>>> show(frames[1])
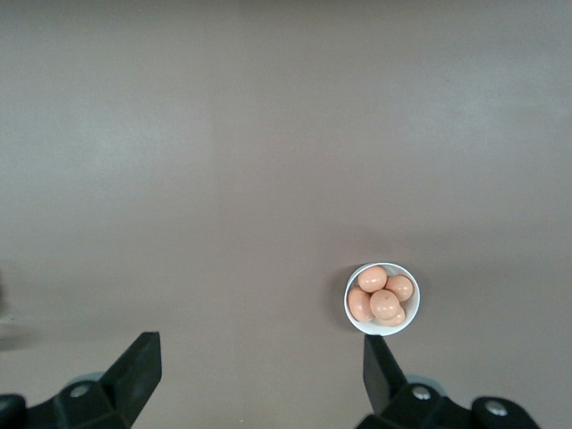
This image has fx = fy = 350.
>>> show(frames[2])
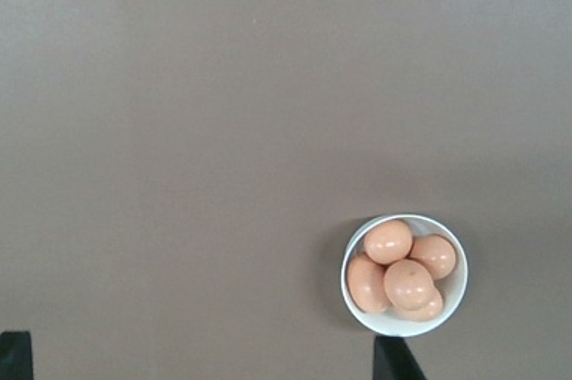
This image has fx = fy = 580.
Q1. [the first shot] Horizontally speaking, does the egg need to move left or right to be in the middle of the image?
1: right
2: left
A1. 2: left

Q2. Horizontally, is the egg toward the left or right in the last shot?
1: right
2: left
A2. 1: right

